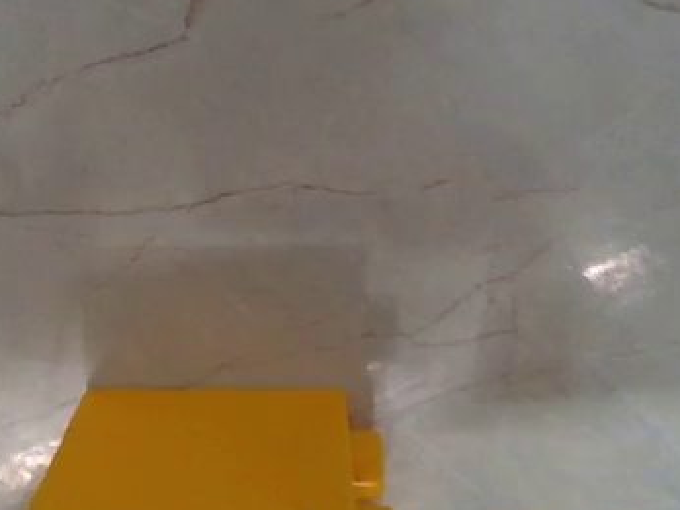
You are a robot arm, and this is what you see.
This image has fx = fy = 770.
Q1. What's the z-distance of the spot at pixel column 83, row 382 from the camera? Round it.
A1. The spot at pixel column 83, row 382 sits about 11 cm away.

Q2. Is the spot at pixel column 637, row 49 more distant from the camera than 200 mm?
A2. no

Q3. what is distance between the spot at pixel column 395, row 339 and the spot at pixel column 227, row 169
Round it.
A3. Around 3 cm.

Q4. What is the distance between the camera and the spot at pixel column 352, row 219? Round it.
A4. It's 10 cm away.

